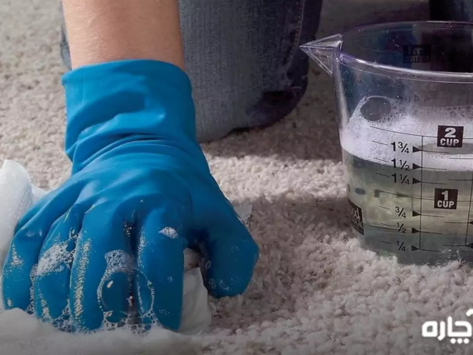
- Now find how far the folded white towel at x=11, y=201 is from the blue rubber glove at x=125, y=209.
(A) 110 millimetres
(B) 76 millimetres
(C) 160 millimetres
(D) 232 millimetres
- A
